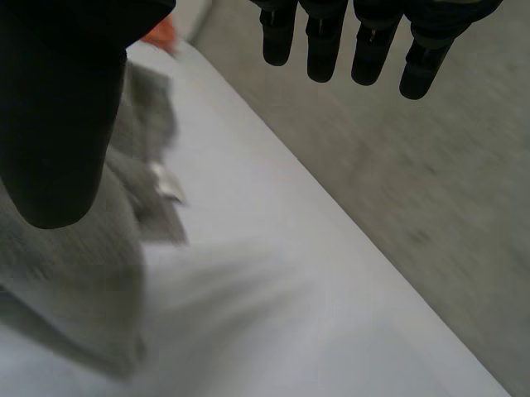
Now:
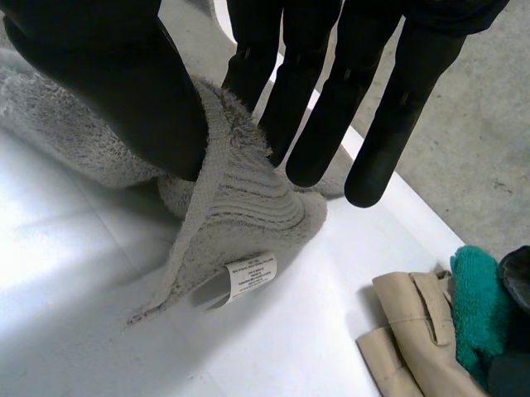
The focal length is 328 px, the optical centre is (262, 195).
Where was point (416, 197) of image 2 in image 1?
[446, 328]
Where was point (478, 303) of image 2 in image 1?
out of view
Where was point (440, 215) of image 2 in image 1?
[474, 352]
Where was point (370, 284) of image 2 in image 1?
out of view
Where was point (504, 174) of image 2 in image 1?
out of view
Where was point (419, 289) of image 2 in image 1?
out of view
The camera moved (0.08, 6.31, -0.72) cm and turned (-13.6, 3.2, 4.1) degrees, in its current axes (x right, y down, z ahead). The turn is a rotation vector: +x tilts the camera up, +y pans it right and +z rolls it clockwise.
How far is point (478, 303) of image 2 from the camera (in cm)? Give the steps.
Match in image 1: out of view, so can't triangulate
Estimated depth ≈ 27.4 cm
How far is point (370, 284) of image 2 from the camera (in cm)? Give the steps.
Match in image 1: out of view, so can't triangulate
Estimated depth ≈ 31.3 cm
